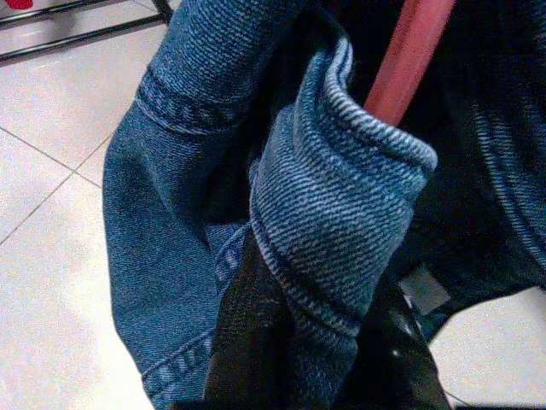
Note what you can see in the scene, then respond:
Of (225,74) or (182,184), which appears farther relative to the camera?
(182,184)

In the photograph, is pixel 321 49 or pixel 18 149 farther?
pixel 18 149

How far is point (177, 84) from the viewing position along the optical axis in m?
0.07

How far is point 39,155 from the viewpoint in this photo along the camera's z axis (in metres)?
0.80

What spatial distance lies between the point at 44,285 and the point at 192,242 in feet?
2.40

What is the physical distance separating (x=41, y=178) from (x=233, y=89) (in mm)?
882

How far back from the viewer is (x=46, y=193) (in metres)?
0.77

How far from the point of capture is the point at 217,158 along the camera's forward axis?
0.09 metres

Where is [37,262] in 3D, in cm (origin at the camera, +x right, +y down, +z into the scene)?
(-48.6, 11.8, 70.6)

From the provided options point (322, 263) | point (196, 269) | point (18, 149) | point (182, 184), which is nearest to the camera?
point (322, 263)

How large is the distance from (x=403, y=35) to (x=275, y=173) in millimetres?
32

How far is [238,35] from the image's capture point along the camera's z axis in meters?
0.06

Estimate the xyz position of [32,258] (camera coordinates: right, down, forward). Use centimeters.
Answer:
(-49.7, 11.0, 70.8)

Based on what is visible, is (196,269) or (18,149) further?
(18,149)

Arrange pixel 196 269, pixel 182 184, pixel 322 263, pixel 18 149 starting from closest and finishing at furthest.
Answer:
1. pixel 322 263
2. pixel 182 184
3. pixel 196 269
4. pixel 18 149

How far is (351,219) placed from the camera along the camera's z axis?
53 mm

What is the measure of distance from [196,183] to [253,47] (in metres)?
0.04

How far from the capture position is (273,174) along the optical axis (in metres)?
0.06

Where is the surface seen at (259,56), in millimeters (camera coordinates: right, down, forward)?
(-3, -28, 65)

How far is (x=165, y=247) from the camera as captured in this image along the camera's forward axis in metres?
0.12

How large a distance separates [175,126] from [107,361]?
707mm

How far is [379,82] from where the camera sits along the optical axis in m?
0.06

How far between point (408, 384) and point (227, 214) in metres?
0.07
